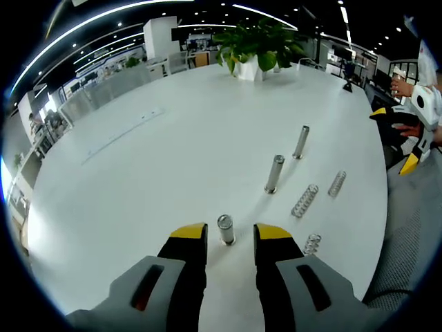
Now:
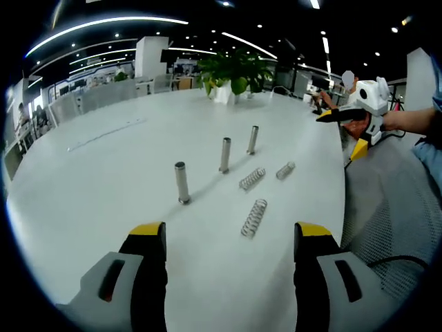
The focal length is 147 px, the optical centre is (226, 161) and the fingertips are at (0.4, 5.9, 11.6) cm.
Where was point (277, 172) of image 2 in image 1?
[330, 189]
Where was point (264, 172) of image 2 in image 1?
[316, 190]
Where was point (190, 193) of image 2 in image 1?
[234, 228]
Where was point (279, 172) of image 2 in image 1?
[332, 189]
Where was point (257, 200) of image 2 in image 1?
[311, 235]
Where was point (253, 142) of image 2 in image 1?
[301, 146]
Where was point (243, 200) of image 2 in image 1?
[295, 233]
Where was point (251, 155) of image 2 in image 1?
[297, 160]
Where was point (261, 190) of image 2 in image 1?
[314, 215]
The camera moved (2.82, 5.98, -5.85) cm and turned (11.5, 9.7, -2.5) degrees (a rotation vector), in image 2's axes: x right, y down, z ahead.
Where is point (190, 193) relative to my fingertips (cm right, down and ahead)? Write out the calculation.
In image 1: (234, 228)
Lens distortion: small
Corrected for the turn = (234, 228) rotated by (-11.5, -9.7, 2.5) degrees = (204, 268)
Shift in y = 268 - 193 = 75 px
Pixels from centre = 268 - 161 = 107 px
Depth = (focal length * move down - pixels from centre * move ahead) / shift = (147 * 5.98 - 107 * (-5.85)) / 75 = (879.06 - (-625.95)) / 75 = 1505.01 / 75 = 20.1 cm
Right of the camera ~ -5.1 cm
Down from the camera ~ 4.5 cm
From the fingertips = (right, down, depth) - fingertips = (-5.1, 4.5, 20.1) - (0.4, 5.9, 11.6) = (-5.5, -1.4, 8.5) cm
Would closing now pinch that exact spot? no
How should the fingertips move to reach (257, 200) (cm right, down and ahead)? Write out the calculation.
In image 1: (311, 235)
Lens distortion: too large to triangulate
Depth by eye ~ 19.1 cm
Right of the camera ~ 4.1 cm
Down from the camera ~ 5.4 cm
From the fingertips = (right, down, depth) - fingertips = (4.1, 5.4, 19.1) - (0.4, 5.9, 11.6) = (3.7, -0.5, 7.5) cm
Would closing now pinch that exact spot? no
